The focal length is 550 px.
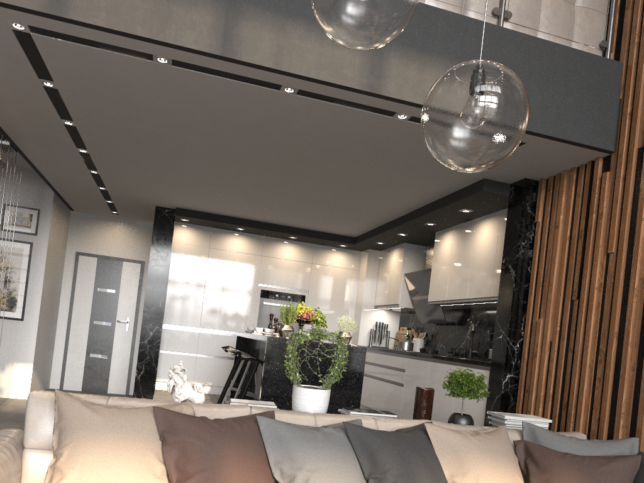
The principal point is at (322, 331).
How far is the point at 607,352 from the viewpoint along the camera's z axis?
11.5ft

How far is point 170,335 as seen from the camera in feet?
24.6

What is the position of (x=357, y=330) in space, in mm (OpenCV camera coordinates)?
(516, -9, 7991)

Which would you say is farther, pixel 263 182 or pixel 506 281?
pixel 263 182

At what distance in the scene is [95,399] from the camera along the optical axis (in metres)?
2.46

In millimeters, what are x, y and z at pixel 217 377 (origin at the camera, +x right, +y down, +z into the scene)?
(-1453, 650, 7685)

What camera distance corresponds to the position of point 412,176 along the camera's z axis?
4692 mm

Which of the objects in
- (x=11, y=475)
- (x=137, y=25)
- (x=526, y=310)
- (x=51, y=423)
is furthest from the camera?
(x=526, y=310)

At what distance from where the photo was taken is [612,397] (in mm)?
3470

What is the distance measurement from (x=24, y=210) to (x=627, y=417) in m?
6.91

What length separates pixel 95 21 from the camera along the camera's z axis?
2816mm

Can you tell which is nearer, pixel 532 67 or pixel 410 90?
pixel 410 90

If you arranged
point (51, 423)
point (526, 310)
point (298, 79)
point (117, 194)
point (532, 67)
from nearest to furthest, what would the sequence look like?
point (51, 423), point (298, 79), point (532, 67), point (526, 310), point (117, 194)

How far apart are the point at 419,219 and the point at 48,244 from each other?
4659 mm

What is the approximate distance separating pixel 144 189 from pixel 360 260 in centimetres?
328

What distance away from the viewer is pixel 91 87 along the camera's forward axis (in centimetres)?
360

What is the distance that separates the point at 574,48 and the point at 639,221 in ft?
4.28

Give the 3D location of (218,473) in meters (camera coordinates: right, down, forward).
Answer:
(-0.41, 0.57, 2.19)

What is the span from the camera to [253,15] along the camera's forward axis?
9.93ft

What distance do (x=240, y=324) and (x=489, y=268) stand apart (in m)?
3.80

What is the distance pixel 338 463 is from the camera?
7.83ft

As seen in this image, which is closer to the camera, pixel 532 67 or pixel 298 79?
pixel 298 79

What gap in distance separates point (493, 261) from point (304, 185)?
1.94 m
